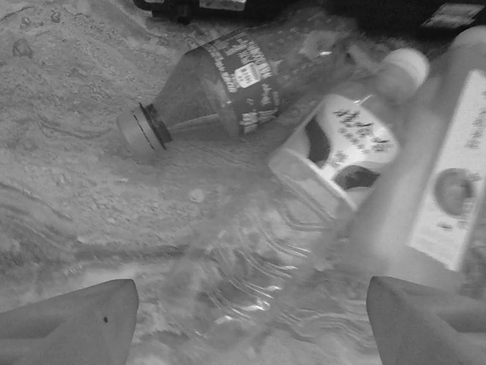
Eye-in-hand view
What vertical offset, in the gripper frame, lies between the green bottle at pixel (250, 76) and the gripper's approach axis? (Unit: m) Up by 0.053 m.
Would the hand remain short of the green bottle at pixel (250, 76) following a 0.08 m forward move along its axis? Yes.
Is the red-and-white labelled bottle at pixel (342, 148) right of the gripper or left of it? Right.
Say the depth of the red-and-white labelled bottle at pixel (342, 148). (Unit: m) 0.166 m.
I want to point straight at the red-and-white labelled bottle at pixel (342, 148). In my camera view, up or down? Up.
